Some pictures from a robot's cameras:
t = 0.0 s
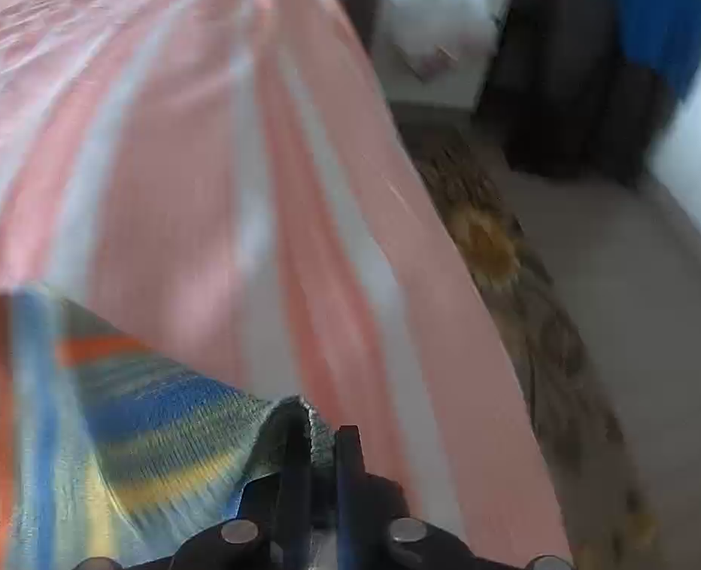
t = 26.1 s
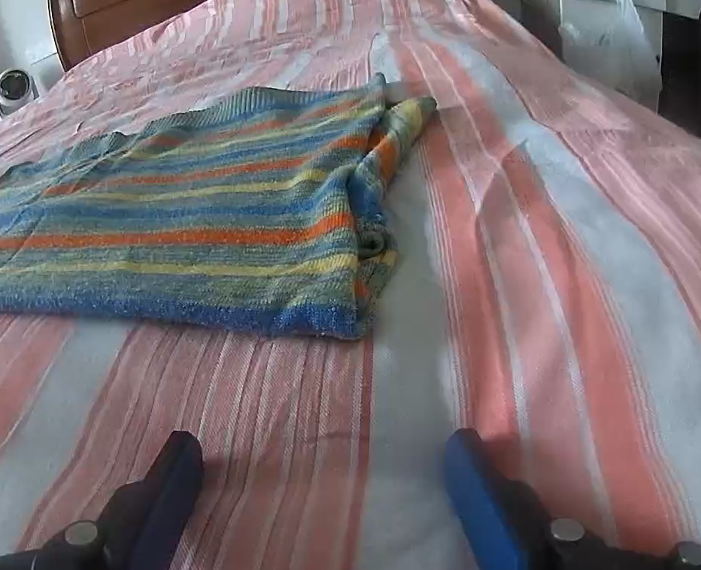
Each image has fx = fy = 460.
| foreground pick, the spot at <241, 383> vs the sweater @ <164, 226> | spot at <241, 383> |
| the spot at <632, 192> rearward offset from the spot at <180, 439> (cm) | 8.4 |
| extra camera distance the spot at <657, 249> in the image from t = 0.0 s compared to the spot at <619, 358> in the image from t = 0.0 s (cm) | 38.6 |
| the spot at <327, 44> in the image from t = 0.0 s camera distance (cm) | 69.1 |
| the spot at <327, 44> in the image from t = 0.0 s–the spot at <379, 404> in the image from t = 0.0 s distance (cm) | 63.7 |
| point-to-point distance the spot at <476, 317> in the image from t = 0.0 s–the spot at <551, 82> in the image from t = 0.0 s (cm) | 137.0 |
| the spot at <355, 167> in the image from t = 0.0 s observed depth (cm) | 43.4 |
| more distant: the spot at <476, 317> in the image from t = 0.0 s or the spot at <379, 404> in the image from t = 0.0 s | spot at <476, 317> in the image from t = 0.0 s |
